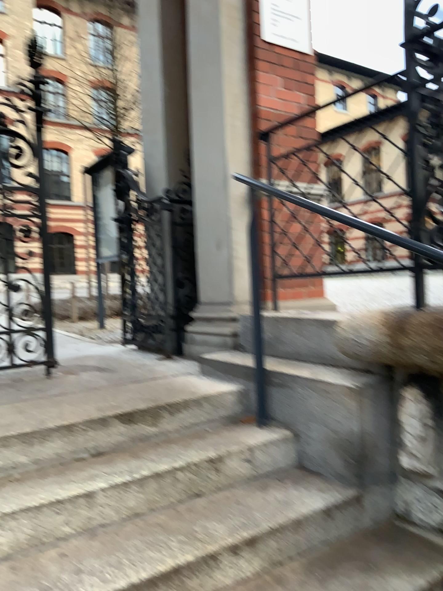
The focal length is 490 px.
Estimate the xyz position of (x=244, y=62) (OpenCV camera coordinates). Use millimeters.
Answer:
(148, -1397, 3033)

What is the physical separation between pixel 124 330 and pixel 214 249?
4.03 feet

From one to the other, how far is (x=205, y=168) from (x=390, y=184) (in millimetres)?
1334

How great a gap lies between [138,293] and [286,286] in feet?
4.23

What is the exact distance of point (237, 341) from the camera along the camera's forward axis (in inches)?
110

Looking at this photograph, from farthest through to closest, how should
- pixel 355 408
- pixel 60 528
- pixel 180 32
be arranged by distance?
1. pixel 180 32
2. pixel 355 408
3. pixel 60 528

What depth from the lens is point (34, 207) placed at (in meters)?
2.83

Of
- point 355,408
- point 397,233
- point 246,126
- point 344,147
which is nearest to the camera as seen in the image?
point 355,408

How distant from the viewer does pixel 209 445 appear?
1950mm

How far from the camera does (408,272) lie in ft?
6.72

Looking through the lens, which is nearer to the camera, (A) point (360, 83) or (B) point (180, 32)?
(A) point (360, 83)

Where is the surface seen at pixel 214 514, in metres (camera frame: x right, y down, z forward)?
(-0.02, 0.75, 1.64)

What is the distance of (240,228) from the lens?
2.96 metres

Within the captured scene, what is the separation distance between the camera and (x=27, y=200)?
2.81m

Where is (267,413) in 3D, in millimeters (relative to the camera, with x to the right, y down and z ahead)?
(211, 557, 2207)

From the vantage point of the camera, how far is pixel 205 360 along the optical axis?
2.68 m

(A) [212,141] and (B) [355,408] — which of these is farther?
(A) [212,141]

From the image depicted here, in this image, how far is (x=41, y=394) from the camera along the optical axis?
2307 mm

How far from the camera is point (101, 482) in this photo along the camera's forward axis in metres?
1.62

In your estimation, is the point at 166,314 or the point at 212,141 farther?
the point at 166,314

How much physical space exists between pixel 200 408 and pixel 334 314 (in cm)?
77

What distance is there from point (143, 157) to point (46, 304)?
148cm

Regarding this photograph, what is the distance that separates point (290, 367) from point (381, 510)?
25.3 inches
